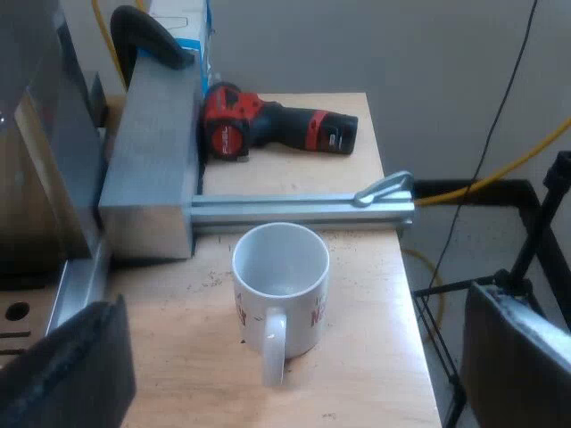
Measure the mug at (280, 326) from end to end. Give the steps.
Real size ≈ 13.6 cm
Edges: (280, 222), (280, 384)
Size in pixels = 384 − 222 = 162 px
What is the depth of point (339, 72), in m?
1.34
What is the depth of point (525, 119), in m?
1.43
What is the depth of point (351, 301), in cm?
53.2
